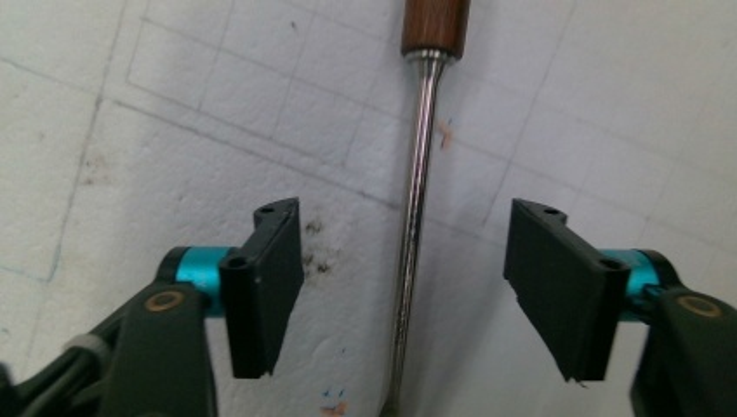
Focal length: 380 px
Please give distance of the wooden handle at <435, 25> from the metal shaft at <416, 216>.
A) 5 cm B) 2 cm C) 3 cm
A
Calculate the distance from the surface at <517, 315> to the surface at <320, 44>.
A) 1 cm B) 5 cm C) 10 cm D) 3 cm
C
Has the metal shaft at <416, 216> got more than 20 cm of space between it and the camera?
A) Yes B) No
B
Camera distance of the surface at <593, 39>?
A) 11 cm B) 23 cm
A
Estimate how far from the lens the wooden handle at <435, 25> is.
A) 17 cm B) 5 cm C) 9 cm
C
